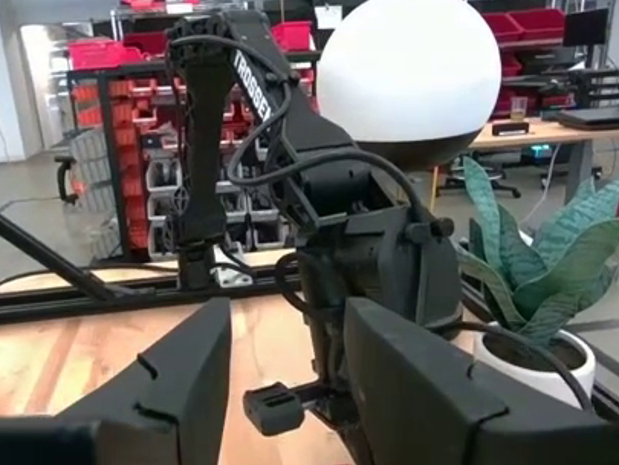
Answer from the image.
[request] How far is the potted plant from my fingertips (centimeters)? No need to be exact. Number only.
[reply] 36
